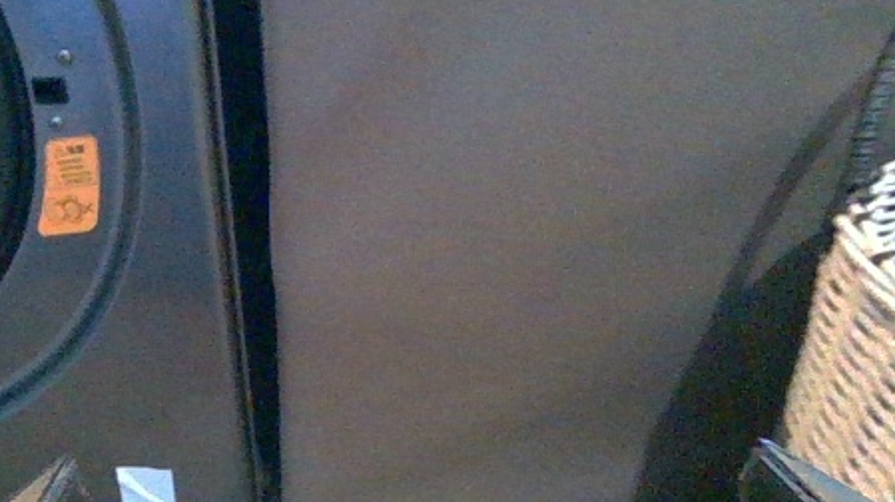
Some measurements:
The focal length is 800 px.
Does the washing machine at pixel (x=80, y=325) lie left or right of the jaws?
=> Left.
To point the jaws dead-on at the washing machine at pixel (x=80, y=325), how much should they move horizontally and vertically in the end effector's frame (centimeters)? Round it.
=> Left: 15 cm, down: 17 cm.
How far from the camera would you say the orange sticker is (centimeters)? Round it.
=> ~40 cm.
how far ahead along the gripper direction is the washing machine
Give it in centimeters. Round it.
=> ~30 cm.
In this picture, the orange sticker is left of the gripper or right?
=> Left.
